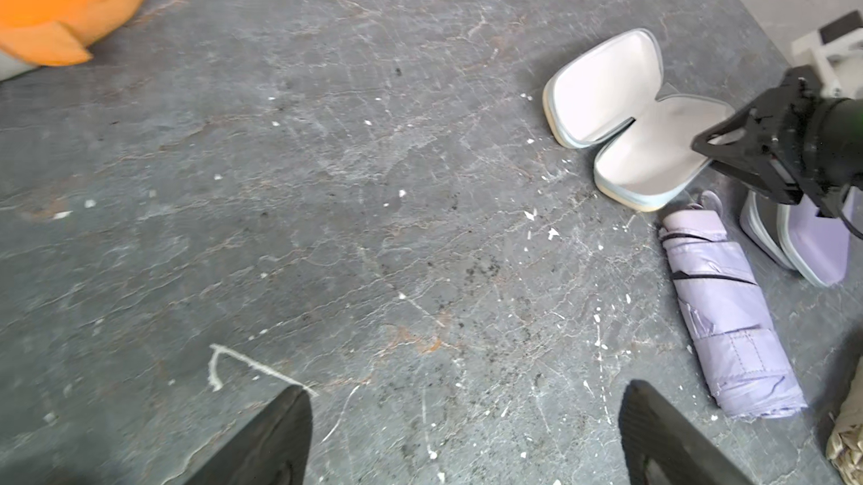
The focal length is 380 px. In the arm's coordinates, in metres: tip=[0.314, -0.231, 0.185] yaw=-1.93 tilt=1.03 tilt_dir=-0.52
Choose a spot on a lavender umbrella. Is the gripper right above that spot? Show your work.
Lavender umbrella: pixel (722, 303)
Going straight down, the gripper lands at: (395, 428)
Error right in the image: about 0.247 m
Error up in the image: about 0.081 m
Image right, in the arm's axes = (cos(yaw), sin(yaw)) = (cos(-1.93), sin(-1.93)) = (-0.352, -0.936)
Image up, in the arm's axes = (-sin(yaw), cos(yaw)) = (0.936, -0.352)
Move = error right * image right + error up * image up = 0.247 * (-0.352, -0.936) + 0.081 * (0.936, -0.352) = (-0.011, -0.260) m
New position = tip + move = (0.314, -0.231) + (-0.011, -0.260) = (0.303, -0.491) m
Distance to move = sqrt((-0.011)^2 + (-0.260)^2) = 0.260 m
Lined up (within 0.02 m)? 0.260 >= 0.02, so no
